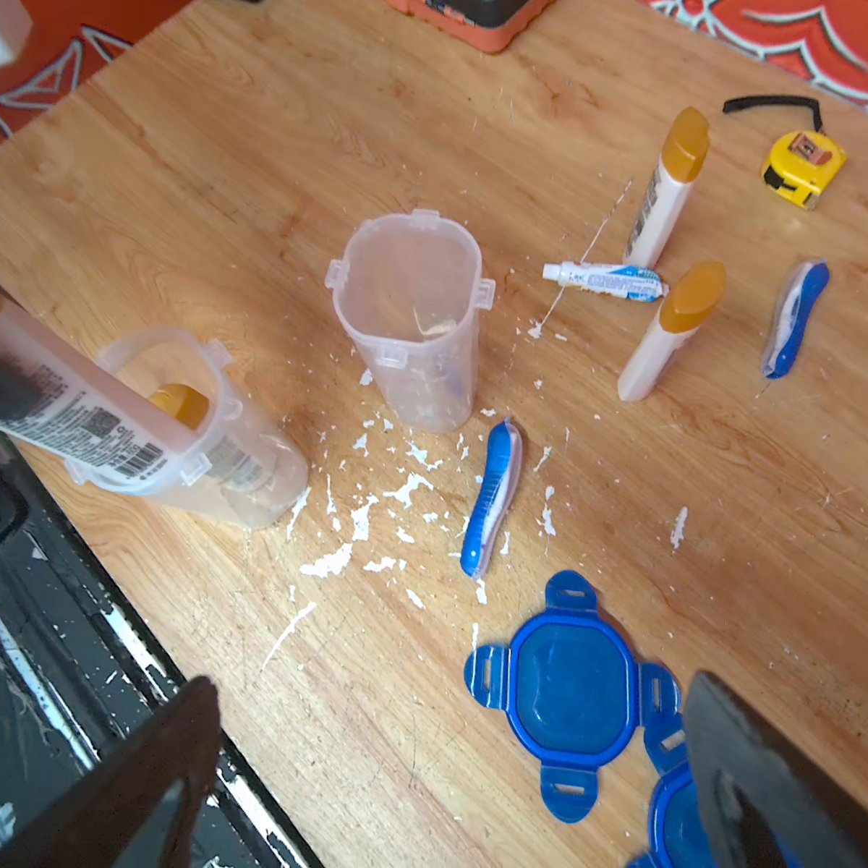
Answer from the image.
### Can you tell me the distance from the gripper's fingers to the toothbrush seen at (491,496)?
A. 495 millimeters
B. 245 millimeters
B

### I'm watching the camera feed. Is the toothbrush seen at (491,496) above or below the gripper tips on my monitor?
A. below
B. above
B

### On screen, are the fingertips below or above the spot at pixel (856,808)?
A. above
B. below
A

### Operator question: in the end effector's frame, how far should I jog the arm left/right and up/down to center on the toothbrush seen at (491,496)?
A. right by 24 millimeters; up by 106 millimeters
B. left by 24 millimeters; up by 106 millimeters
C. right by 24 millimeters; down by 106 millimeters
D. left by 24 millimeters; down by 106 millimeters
C

